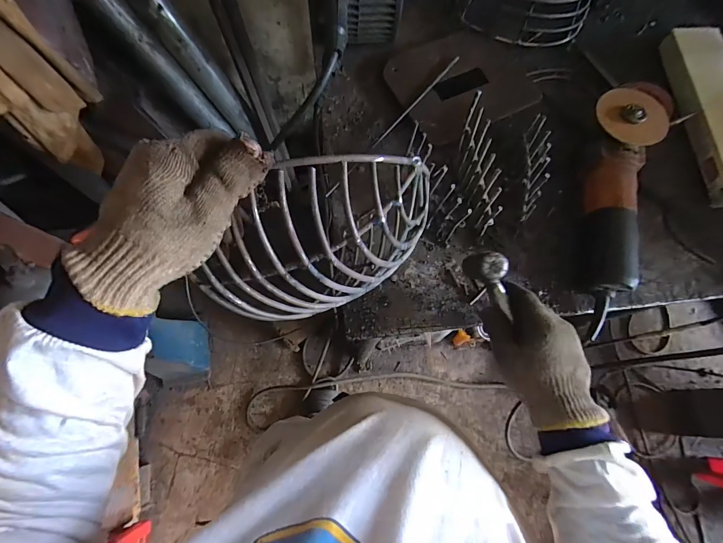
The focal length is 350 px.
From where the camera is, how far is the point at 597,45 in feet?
2.096

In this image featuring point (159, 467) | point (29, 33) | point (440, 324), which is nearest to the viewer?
point (440, 324)

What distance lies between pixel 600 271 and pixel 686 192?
23.9 cm

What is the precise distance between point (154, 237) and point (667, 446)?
1.701 m

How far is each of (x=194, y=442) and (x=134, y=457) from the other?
187 millimetres

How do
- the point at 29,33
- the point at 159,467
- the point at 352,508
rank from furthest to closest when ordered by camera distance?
the point at 159,467, the point at 29,33, the point at 352,508

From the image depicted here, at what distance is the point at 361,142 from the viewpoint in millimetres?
544

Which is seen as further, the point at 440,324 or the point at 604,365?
the point at 604,365

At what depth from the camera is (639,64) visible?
0.622 metres

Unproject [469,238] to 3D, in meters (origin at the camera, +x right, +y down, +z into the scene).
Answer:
(0.153, -0.047, 0.499)

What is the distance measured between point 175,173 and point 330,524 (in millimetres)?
229

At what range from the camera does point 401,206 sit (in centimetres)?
27.2

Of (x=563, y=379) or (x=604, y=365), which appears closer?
(x=563, y=379)

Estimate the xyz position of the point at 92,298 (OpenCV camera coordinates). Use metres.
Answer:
(-0.158, 0.016, 0.207)

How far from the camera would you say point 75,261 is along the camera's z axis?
207 millimetres

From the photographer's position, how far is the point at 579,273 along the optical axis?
0.473 meters

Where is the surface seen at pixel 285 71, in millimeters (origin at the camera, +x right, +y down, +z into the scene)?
(-245, -648, 1139)

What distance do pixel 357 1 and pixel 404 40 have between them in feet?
0.366

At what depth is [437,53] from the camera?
58.7 centimetres

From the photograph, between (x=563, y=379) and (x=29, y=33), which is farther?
(x=29, y=33)

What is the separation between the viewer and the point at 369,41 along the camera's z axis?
580 mm

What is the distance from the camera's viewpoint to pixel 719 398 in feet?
3.760

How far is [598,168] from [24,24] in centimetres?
86.0
